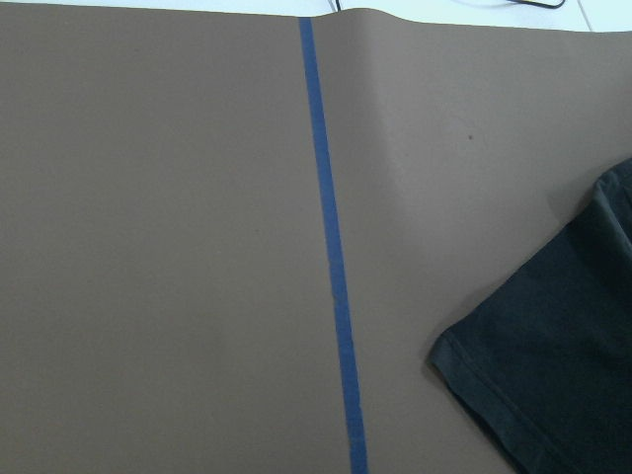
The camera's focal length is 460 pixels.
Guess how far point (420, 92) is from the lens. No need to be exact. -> Maybe 37 centimeters.
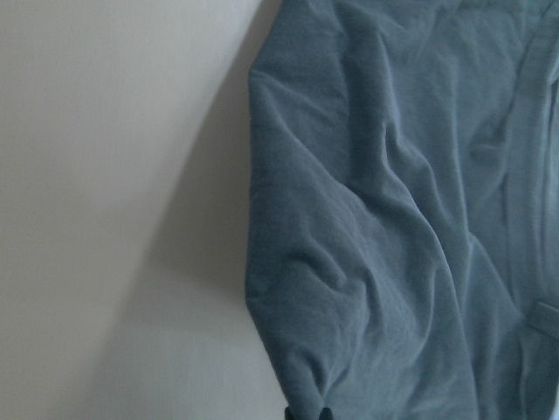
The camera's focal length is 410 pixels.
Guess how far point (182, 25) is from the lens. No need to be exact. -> Maybe 20 centimeters.
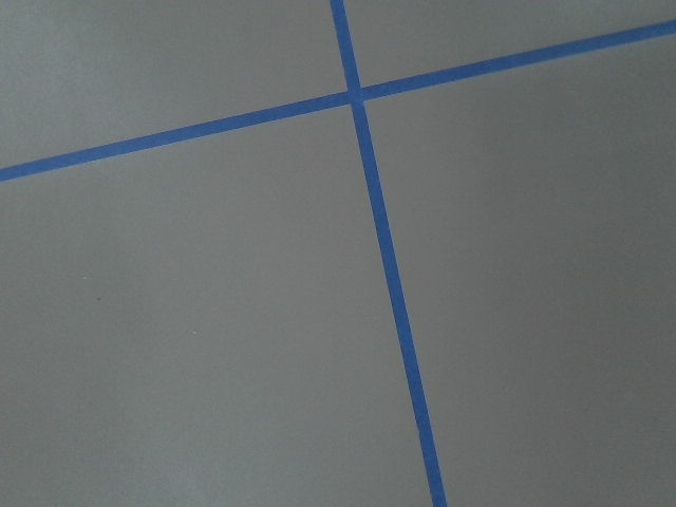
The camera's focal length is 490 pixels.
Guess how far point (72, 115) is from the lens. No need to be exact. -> Maybe 38 centimeters.
